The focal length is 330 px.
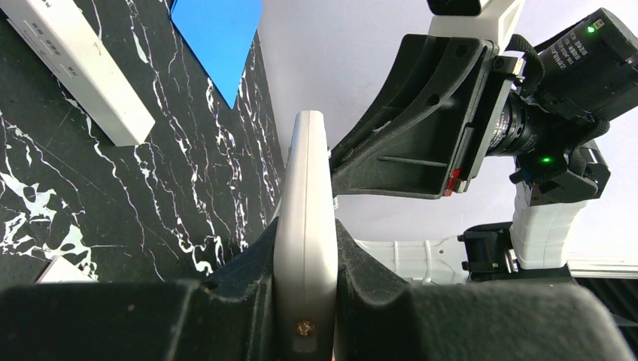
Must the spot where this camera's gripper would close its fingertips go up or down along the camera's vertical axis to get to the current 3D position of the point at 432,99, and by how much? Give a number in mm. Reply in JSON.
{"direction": "up", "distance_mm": 68}

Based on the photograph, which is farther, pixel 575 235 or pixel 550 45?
pixel 575 235

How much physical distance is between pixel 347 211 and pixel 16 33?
2.460 feet

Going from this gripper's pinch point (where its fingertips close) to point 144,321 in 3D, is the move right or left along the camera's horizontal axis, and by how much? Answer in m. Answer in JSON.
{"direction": "left", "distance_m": 0.018}

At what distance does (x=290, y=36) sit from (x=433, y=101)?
0.543 metres

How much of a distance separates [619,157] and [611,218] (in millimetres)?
176

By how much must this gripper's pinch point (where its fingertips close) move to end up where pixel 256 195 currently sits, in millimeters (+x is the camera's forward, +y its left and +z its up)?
(412, 96, -2)

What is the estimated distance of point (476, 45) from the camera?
0.184 meters

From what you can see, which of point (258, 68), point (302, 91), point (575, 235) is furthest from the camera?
point (575, 235)

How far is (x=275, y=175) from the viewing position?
0.680 meters

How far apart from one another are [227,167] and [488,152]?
12.98 inches

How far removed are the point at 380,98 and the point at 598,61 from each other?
0.454ft

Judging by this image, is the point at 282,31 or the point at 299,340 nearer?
the point at 299,340

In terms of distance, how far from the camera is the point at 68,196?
216 millimetres

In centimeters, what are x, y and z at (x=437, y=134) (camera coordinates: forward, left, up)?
(20.8, -8.0, 3.2)

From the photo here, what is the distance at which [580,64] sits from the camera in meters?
0.210

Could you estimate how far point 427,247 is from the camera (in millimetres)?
516

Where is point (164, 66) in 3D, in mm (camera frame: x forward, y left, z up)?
(321, 148, 116)

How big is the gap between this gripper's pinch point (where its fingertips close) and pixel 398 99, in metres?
0.110

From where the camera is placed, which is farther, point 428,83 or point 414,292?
point 428,83

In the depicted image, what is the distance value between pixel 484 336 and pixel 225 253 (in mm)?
436

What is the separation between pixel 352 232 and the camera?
12.0 centimetres

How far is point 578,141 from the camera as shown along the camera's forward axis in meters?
0.253

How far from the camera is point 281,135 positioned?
780 mm

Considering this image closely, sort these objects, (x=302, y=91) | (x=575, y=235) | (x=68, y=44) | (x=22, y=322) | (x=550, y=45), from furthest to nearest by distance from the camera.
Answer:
(x=575, y=235) > (x=302, y=91) > (x=550, y=45) > (x=68, y=44) > (x=22, y=322)

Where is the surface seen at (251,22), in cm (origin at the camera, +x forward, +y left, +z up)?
(51.6, 9.8, 25.8)

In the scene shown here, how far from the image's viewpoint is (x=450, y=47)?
0.196 meters
